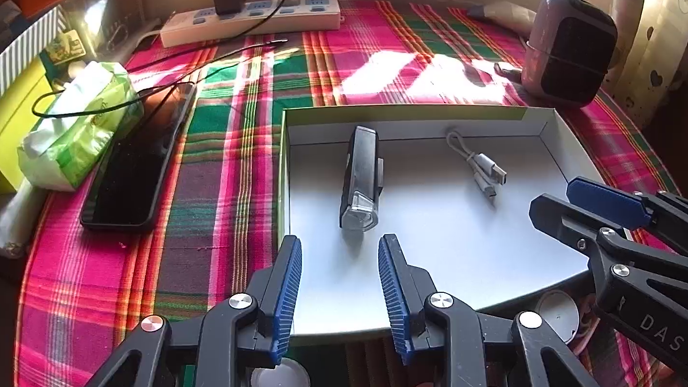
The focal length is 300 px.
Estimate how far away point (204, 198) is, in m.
0.194
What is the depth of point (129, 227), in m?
0.164
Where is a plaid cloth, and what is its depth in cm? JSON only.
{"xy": [223, 177], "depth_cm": 20.7}
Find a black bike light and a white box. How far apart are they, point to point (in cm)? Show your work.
Black bike light: at (360, 177), depth ~ 17.5 cm
White box: at (436, 254), depth ~ 17.1 cm
Offset in the image plane ~ 6.7 cm
Depth offset = 17.5 - 17.1 = 0.4 cm
Straight-line distance = sqrt(offset in the image plane**2 + depth offset**2) = sqrt(6.7**2 + 0.4**2) = 6.7 cm
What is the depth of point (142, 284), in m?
0.149
